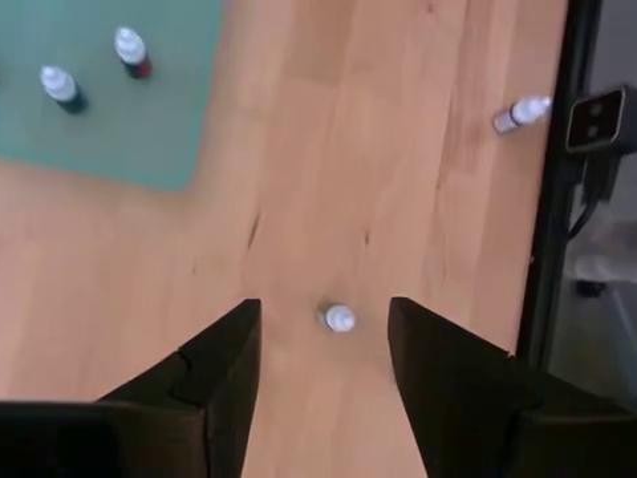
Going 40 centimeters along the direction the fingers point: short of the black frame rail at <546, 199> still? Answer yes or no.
no

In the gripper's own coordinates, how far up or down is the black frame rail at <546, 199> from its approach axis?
down 1.4 inches

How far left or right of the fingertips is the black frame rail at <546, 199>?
right 8.8 inches

